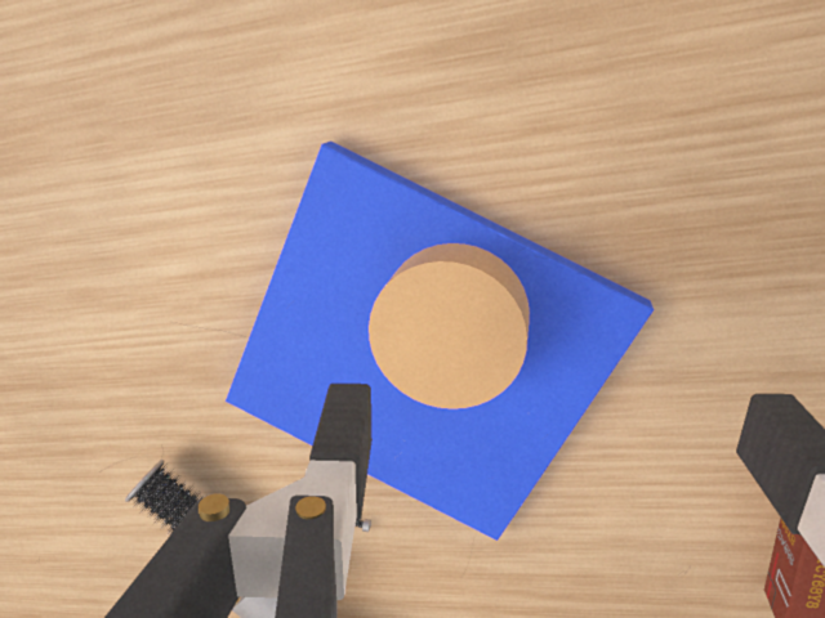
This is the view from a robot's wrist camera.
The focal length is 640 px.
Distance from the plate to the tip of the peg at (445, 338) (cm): 2
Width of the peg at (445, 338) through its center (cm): 5
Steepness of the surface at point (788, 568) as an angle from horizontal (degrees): 90
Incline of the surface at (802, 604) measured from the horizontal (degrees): 0
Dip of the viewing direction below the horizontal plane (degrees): 66
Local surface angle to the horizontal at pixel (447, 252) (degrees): 90
